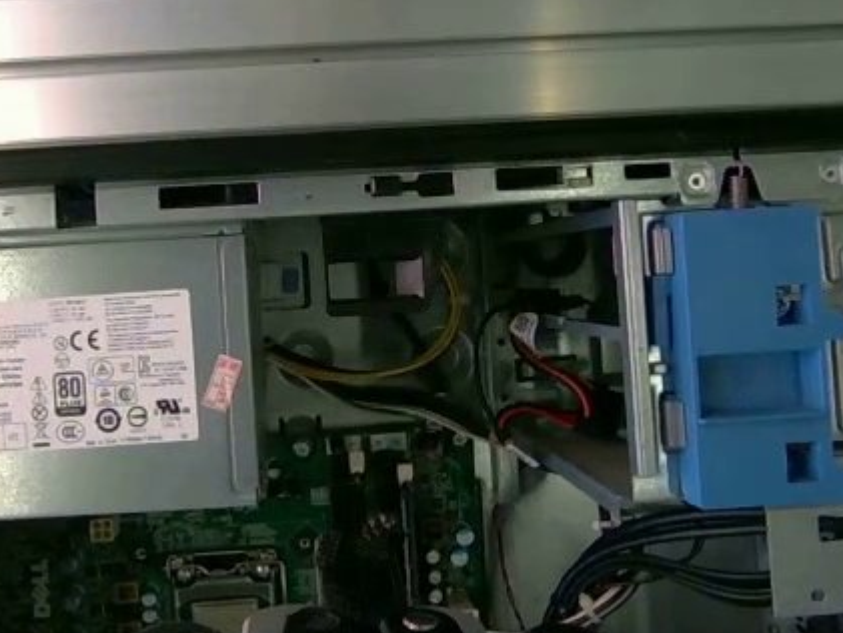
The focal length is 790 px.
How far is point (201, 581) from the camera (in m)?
0.357
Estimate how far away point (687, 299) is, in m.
0.214
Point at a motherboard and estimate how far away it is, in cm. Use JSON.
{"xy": [367, 523], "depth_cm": 35.8}
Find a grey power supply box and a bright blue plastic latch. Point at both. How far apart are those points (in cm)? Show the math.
Grey power supply box: at (19, 379), depth: about 22.2 cm
Bright blue plastic latch: at (743, 323), depth: about 21.4 cm
Difference across the image: about 20.0 cm
Depth difference = 22.2 - 21.4 = 0.8 cm
Straight-line distance = sqrt(difference across the image^2 + depth difference^2) = sqrt(20.0^2 + 0.8^2) = 20.0 cm
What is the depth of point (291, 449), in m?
0.363
